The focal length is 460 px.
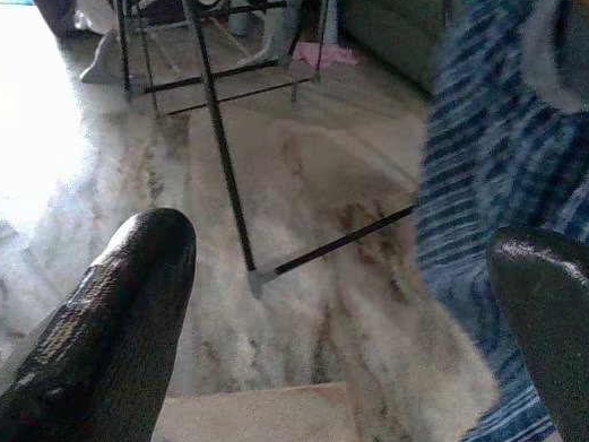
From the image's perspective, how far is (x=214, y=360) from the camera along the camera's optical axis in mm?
816

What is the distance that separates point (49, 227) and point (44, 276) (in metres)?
0.130

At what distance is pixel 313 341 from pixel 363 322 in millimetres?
107

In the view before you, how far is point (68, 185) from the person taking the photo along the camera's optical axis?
1.090 m

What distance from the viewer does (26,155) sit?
1.153 meters

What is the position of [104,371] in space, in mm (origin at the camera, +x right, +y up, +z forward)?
(-24, -19, 59)

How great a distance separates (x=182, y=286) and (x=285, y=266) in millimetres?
830

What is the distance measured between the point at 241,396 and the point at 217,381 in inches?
1.90

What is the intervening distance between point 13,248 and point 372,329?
0.741 meters

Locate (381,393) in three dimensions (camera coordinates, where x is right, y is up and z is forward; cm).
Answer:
(15.1, -29.8, 79.2)

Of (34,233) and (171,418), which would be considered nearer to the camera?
(171,418)

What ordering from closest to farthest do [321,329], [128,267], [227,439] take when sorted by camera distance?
[128,267], [227,439], [321,329]

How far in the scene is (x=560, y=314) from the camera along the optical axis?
0.076 metres

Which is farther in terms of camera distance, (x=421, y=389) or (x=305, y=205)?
(x=305, y=205)

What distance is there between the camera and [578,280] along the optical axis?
73mm

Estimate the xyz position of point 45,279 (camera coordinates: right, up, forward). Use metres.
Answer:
(-0.478, -0.113, 0.907)

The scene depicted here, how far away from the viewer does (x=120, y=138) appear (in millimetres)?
1225

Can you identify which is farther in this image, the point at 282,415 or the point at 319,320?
the point at 319,320

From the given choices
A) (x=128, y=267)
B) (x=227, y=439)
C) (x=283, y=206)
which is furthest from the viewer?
(x=283, y=206)

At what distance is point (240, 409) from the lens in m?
0.761

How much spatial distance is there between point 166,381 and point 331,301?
2.757 ft

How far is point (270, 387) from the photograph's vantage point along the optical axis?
0.789 m

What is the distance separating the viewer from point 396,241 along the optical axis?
103.6 centimetres
